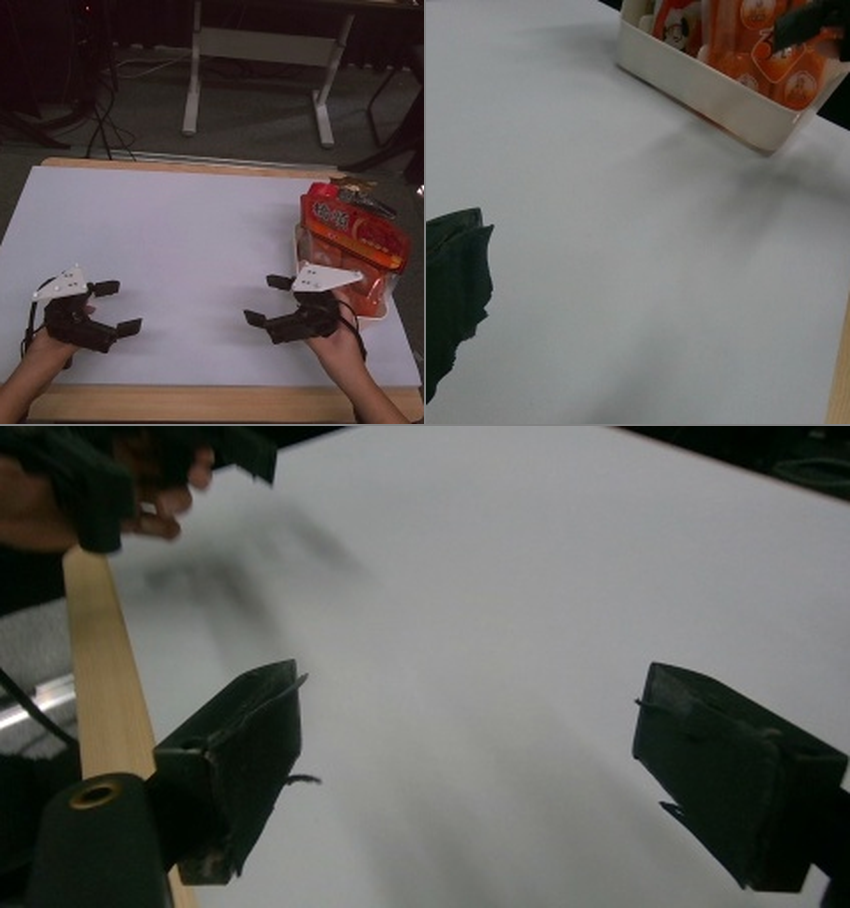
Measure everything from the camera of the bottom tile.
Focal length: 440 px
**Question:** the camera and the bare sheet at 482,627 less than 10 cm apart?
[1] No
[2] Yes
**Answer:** [1] No

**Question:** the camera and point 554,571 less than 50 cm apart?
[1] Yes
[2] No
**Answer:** [1] Yes

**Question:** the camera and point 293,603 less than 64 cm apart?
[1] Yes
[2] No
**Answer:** [1] Yes

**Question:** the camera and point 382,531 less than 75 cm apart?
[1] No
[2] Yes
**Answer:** [2] Yes

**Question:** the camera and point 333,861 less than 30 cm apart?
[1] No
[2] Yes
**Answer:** [2] Yes

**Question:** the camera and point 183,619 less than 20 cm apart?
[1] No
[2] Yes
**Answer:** [1] No

